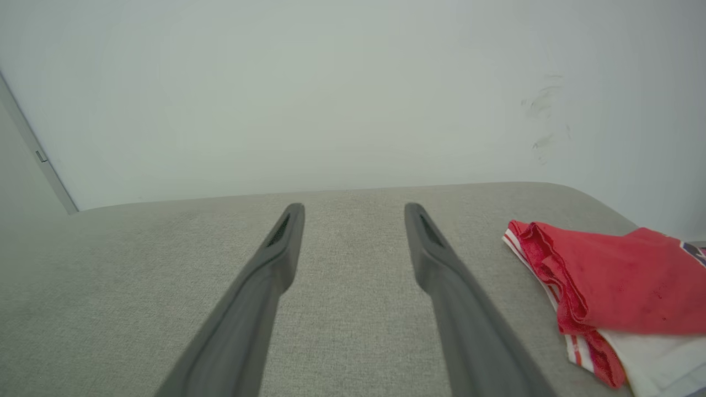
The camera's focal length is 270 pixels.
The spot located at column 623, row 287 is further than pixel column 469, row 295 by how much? Depth difference is 14 centimeters.
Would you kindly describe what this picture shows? Two dark gripper fingers reach over a plain grey surface in front of a pale wall, with a crumpled red and white piece of fabric lying at the right.
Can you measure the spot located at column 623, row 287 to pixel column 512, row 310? roughly 9 centimeters
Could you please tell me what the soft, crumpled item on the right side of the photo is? A red and white cloth
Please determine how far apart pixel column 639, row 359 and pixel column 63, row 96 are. Around 123 centimeters.
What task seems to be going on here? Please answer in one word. Unclear
